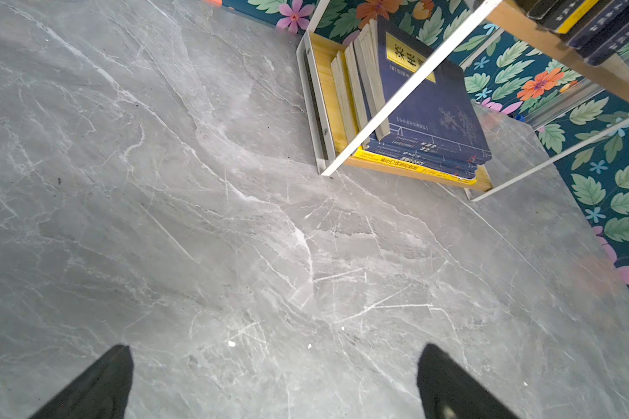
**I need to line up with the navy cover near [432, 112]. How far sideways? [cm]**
Roughly 18.6cm right for the navy cover near [432, 112].

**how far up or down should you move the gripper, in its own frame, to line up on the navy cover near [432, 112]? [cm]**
Moving 1.6cm up aligns it.

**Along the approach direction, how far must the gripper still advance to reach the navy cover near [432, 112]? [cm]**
About 28.1cm.

